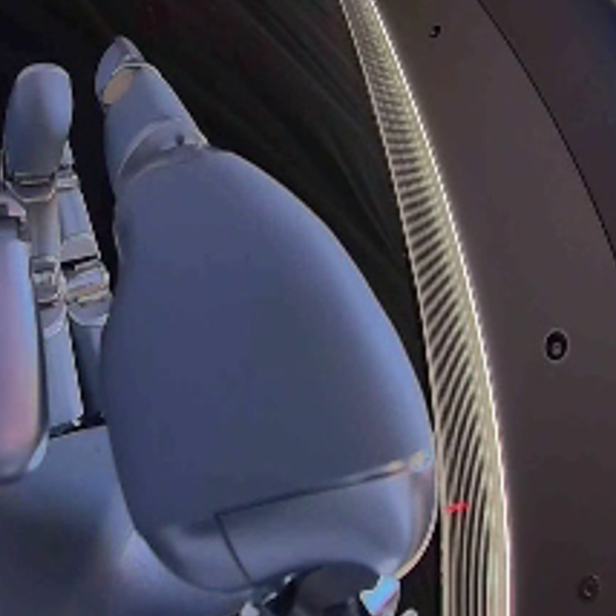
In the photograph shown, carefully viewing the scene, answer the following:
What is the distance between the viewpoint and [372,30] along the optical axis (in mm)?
2483

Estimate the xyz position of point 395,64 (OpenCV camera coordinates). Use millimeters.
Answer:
(638, -1181, 2330)

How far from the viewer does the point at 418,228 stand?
208.0 centimetres

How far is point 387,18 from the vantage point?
242.9cm

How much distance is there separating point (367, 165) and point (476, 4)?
3.513ft

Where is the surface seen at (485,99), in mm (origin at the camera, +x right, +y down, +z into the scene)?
(997, -794, 1919)

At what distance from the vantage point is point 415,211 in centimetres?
210.8

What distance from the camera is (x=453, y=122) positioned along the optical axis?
2043 mm

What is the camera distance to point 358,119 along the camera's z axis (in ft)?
6.816

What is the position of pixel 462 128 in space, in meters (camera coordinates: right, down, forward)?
(0.872, -0.703, 2.001)

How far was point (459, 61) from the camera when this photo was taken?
2036 millimetres

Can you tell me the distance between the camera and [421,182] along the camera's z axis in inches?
83.47

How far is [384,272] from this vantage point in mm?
1753
